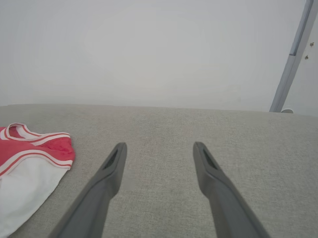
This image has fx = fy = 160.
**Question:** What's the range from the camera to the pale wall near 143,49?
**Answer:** ~50.9 cm

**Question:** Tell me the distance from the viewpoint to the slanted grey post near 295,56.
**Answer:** ~49.9 cm

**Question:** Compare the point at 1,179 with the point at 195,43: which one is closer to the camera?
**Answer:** The point at 1,179

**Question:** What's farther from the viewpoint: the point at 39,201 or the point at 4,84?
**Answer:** The point at 4,84

